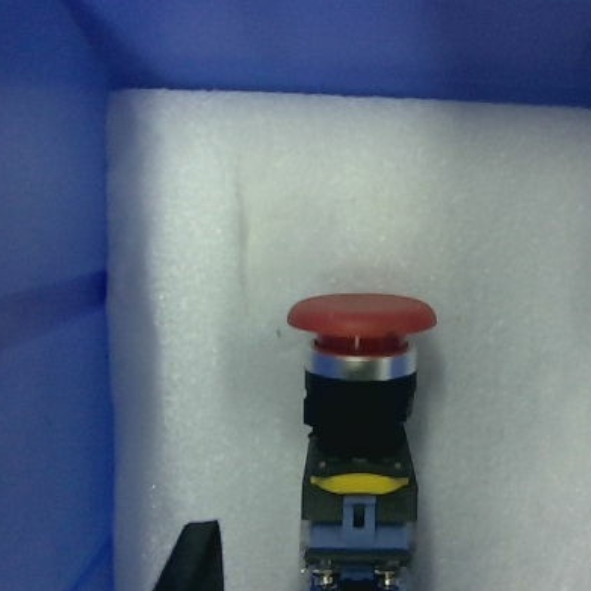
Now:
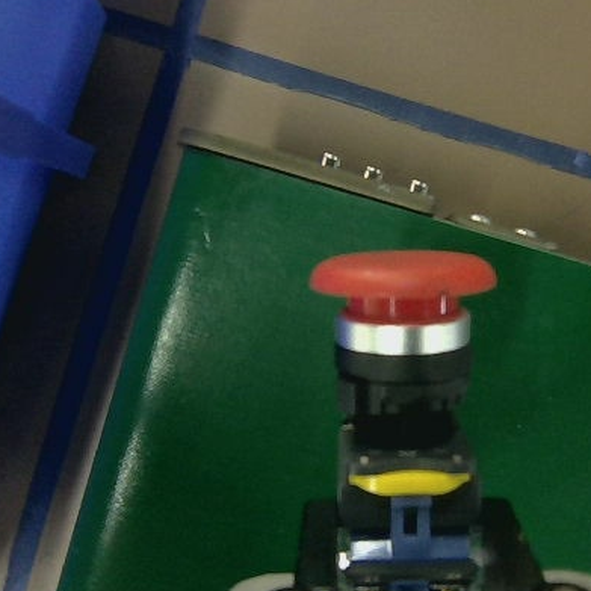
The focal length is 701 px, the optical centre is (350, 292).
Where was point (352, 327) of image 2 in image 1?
moved
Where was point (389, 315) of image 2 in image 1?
moved
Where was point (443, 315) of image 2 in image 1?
moved
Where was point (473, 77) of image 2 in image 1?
out of view
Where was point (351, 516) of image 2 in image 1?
moved
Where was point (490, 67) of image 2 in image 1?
out of view
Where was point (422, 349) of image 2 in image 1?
moved
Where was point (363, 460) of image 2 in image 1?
moved
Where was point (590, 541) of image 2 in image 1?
out of view
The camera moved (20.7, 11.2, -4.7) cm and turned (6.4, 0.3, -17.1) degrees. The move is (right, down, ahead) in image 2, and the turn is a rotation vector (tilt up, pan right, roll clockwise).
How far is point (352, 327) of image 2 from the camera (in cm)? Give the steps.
In image 1: it moved, so can't triangulate
Depth ≈ 14.0 cm
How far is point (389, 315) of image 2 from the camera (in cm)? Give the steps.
In image 1: it moved, so can't triangulate
Depth ≈ 13.9 cm
